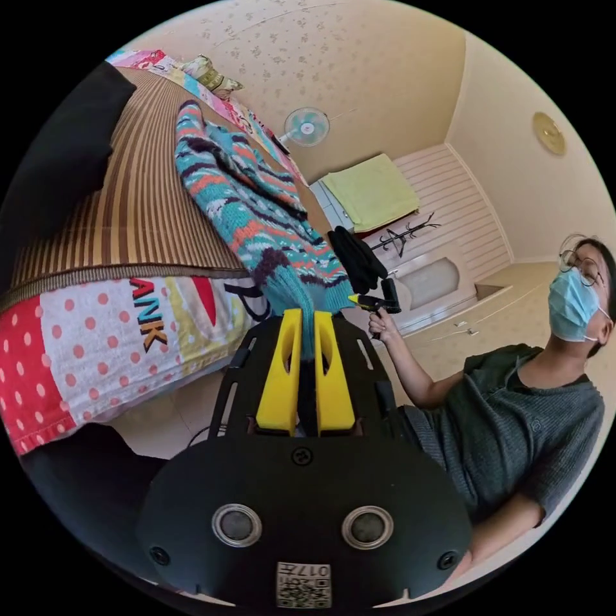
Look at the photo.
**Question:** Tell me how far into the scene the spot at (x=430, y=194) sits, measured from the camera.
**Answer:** approximately 99.4 inches

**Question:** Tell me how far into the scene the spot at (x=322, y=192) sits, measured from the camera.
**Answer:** approximately 104.2 inches

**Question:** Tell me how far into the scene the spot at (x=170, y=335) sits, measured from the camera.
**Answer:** approximately 8.5 inches

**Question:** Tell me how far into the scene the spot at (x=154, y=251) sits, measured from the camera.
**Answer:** approximately 8.2 inches

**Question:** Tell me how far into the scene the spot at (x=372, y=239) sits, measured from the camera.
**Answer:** approximately 119.3 inches

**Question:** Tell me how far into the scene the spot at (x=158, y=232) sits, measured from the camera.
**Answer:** approximately 8.7 inches

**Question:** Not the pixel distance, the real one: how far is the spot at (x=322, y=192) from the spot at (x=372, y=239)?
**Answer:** approximately 46.7 inches

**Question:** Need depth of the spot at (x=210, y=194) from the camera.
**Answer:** approximately 10.7 inches

